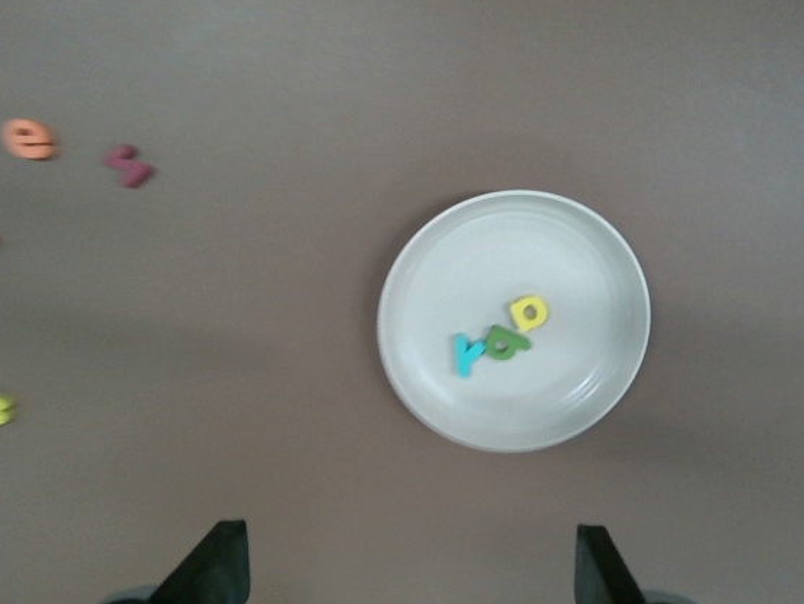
Not the length, the width: how wide is the plate? Answer: 19.7 cm
Depth estimate for the plate, please. Answer: 41.0 cm
